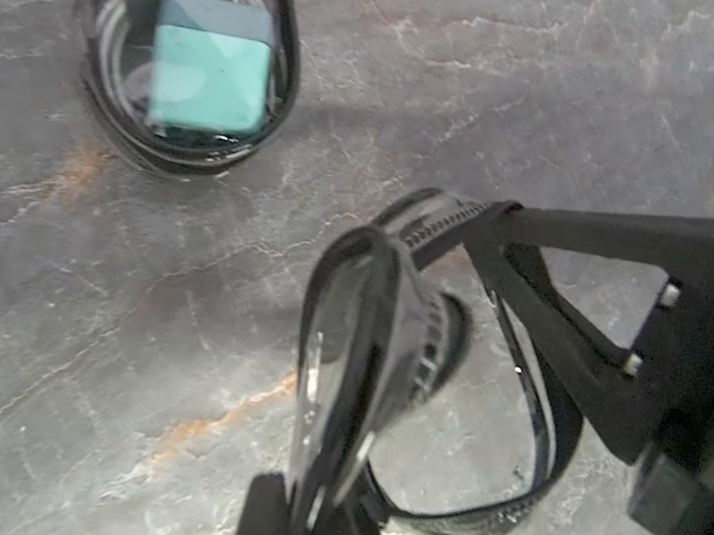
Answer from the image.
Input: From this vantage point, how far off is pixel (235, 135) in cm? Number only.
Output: 19.2
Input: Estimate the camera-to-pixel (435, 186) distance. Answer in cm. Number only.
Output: 26.5
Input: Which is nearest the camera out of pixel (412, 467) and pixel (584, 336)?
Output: pixel (584, 336)
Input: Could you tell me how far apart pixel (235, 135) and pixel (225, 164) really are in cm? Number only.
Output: 1.2
